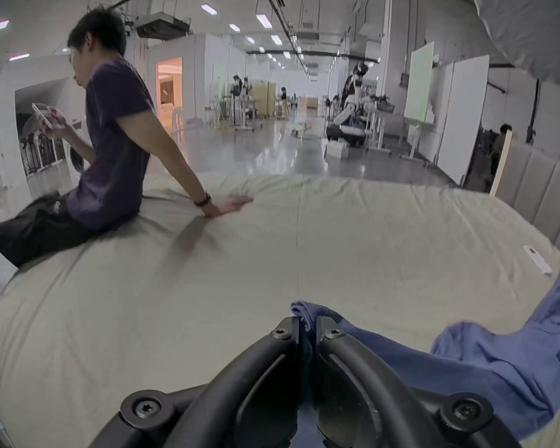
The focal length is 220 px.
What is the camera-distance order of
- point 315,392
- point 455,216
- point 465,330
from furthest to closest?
point 455,216
point 465,330
point 315,392

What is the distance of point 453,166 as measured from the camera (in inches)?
92.53

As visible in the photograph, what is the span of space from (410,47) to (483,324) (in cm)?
646.7

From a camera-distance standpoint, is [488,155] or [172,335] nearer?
[172,335]

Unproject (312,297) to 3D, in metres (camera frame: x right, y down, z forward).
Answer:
(0.057, 0.133, 0.385)

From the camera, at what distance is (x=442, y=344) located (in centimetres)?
25.7

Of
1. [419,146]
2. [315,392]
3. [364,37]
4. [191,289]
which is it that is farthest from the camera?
[364,37]

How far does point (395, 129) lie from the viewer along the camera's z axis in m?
4.501

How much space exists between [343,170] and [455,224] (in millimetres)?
2059

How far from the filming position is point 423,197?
771mm

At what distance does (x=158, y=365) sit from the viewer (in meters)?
0.260

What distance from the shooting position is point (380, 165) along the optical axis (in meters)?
2.826

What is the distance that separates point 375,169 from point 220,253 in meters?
2.672

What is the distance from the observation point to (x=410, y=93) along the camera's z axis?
3277mm

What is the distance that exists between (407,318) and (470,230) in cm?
49.1

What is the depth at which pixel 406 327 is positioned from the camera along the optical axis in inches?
12.19

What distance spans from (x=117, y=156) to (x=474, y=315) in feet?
2.903

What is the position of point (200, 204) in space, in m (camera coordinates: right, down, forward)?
(-0.243, -0.058, 0.645)

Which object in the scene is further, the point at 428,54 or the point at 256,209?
the point at 428,54

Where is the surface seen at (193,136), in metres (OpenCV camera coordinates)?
(-2.077, -2.051, 4.763)

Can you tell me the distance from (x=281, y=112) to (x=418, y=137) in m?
3.975

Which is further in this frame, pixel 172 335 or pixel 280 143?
pixel 280 143

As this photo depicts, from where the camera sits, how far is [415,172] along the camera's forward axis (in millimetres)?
2670
